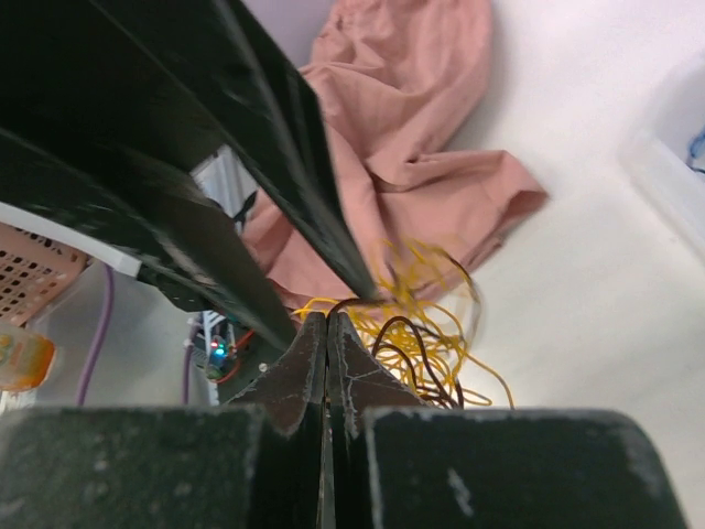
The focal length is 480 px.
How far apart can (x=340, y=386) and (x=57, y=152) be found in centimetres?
8.6

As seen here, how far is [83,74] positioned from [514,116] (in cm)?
39.3

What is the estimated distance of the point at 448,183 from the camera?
0.415m

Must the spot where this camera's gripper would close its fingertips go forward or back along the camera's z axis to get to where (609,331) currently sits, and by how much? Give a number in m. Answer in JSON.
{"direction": "forward", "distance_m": 0.162}

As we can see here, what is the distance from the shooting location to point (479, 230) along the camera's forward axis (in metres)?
0.383

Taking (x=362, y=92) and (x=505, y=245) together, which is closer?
(x=505, y=245)

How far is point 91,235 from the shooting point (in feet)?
0.407

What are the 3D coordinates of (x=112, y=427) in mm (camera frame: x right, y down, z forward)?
(-17, 11, 33)

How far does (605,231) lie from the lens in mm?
342

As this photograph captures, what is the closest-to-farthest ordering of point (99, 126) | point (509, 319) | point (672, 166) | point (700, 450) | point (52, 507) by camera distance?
1. point (52, 507)
2. point (99, 126)
3. point (700, 450)
4. point (672, 166)
5. point (509, 319)

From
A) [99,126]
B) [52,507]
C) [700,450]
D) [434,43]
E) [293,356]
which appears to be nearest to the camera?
[52,507]

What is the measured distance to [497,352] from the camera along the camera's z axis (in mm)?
343

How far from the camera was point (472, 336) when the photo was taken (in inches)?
14.13

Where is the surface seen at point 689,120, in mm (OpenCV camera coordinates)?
(201, -86, 291)

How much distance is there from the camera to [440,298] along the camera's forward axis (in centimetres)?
38.8

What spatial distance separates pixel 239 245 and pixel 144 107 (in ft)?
0.175

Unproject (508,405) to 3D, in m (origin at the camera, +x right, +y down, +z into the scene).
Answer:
(0.104, 0.094, 0.323)

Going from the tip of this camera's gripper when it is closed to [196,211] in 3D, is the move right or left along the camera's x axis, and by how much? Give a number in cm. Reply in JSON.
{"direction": "left", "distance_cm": 4.3}

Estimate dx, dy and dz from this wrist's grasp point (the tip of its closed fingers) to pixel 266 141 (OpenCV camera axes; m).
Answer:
(-0.014, -0.049, -0.027)

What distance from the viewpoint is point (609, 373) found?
300 mm

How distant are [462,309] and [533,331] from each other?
57 millimetres

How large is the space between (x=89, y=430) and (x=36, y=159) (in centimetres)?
10.0

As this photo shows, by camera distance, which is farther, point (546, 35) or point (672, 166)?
point (546, 35)

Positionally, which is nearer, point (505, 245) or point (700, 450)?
point (700, 450)

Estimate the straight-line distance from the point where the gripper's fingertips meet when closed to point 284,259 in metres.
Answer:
0.320

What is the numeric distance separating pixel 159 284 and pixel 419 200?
23.7 cm

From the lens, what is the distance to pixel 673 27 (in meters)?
0.388
